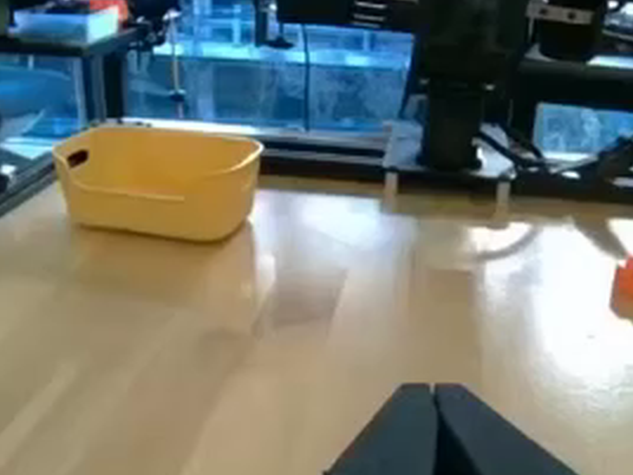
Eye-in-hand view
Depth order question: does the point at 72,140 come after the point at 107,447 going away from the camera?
Yep
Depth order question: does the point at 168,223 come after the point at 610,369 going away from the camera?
Yep
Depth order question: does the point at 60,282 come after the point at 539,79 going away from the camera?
Nope
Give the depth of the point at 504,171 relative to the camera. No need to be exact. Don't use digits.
Seventy-three centimetres
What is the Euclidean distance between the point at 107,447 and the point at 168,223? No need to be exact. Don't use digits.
Twenty-five centimetres
